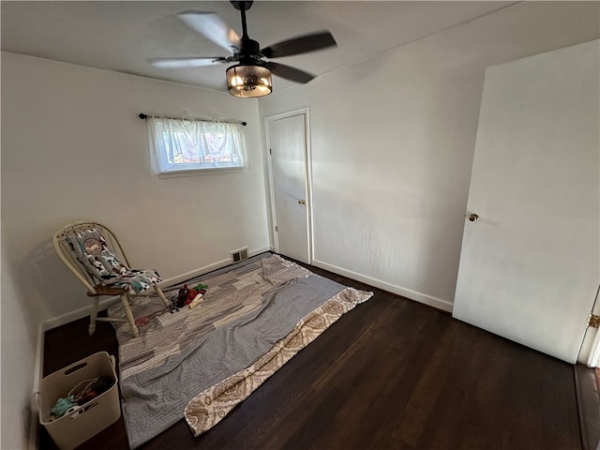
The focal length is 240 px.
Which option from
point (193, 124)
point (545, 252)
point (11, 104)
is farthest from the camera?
point (193, 124)

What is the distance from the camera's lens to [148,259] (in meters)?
2.71

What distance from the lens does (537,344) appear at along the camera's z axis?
5.62 ft

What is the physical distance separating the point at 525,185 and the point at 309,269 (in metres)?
2.25

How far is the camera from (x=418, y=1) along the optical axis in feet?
4.82

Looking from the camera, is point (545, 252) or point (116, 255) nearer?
point (545, 252)

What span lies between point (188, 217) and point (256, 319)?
60.8 inches

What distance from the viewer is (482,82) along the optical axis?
67.9 inches

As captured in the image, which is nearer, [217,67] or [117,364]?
[117,364]

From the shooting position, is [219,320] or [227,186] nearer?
[219,320]

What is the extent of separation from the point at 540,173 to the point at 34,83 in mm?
3737

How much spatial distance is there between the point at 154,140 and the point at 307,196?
1.80 meters

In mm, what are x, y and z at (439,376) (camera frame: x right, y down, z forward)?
(899, 978, 1575)

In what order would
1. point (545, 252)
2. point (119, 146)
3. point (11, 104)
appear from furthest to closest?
point (119, 146), point (11, 104), point (545, 252)

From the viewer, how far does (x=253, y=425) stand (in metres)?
1.34

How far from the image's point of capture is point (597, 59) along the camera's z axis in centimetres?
128

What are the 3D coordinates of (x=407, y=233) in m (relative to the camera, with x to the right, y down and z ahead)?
(1.02, 0.08, 2.31)

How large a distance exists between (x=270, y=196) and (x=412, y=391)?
282 centimetres

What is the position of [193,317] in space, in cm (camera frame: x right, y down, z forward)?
(-99, 86, 228)

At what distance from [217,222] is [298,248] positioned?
1.15 m

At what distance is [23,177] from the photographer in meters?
1.99

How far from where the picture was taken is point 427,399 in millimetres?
1432

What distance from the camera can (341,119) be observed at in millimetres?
2535
